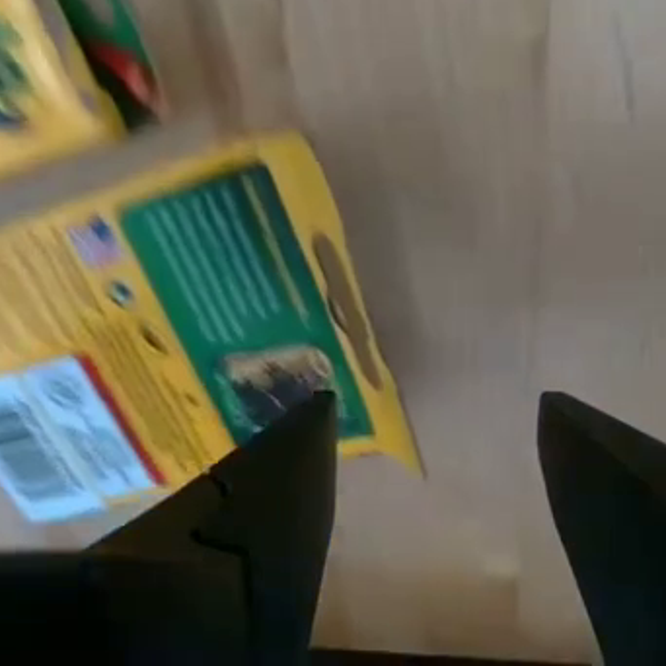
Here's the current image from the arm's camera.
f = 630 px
Moving forward 0.054 meters along where it's aimed, does the hand stay short of the crayon box @ (139, 363)?
no

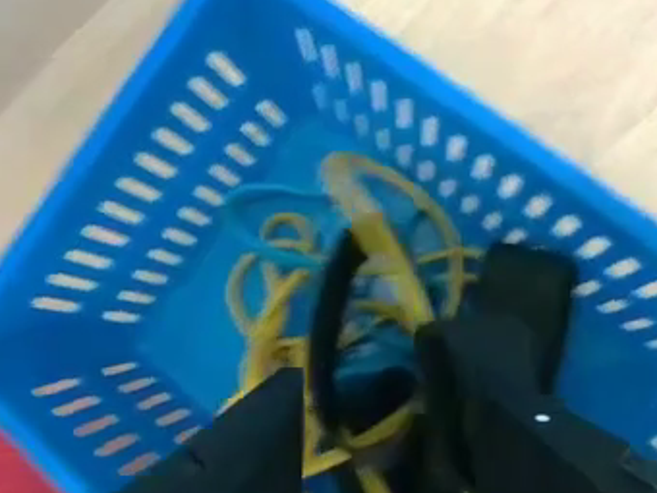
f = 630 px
Moving forward 0.16 meters along where it's aimed, does the hand stay short of the basket @ (169, 225)?
no

